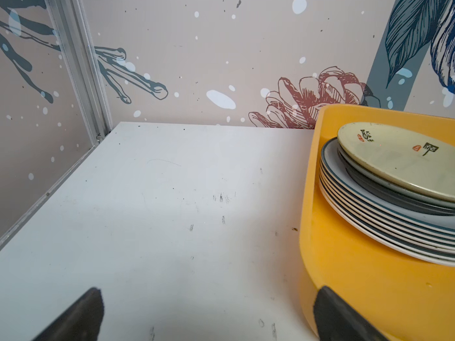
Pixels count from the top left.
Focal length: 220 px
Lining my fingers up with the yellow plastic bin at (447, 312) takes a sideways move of 8 inches to the right.
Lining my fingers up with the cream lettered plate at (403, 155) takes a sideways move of 10 inches to the right.
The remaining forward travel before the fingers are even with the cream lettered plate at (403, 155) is 7 inches.
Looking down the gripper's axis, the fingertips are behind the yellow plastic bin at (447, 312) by 2 inches.
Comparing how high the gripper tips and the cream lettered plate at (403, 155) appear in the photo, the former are lower.
